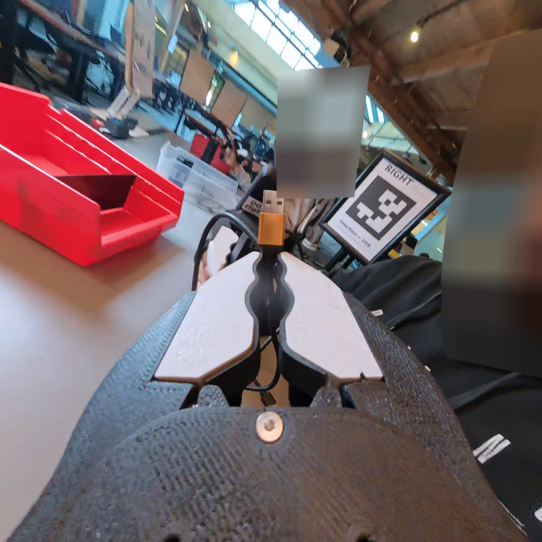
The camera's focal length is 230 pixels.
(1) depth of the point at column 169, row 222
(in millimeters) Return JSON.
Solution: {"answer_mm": 431}
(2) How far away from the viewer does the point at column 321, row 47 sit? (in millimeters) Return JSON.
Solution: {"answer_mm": 3680}
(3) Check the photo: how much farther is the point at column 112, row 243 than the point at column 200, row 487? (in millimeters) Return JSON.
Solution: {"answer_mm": 260}
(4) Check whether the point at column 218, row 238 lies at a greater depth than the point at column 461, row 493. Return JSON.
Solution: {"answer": true}
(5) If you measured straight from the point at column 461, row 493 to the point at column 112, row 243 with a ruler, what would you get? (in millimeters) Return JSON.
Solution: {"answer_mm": 365}
